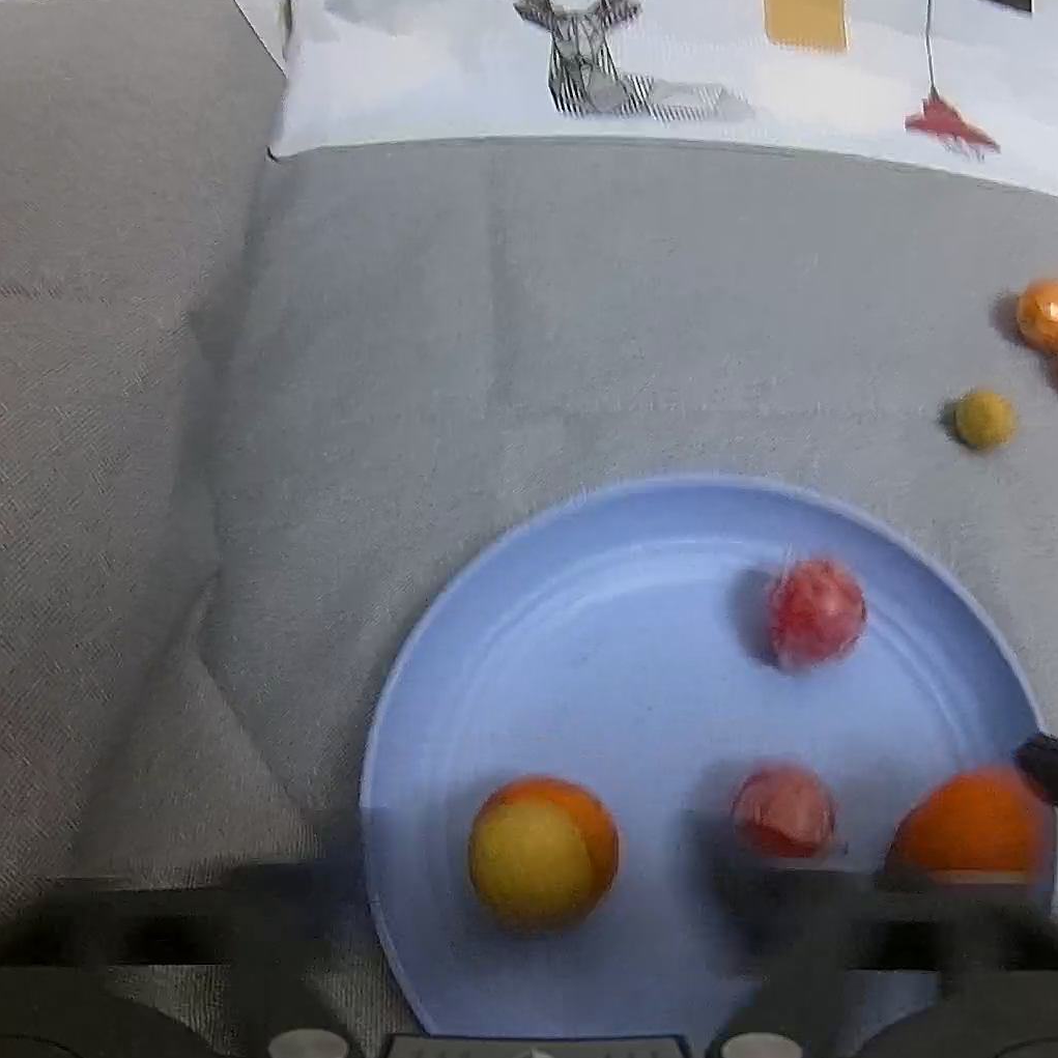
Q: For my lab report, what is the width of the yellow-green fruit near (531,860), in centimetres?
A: 2.9 centimeters
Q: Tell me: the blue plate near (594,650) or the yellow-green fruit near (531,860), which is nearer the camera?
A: the yellow-green fruit
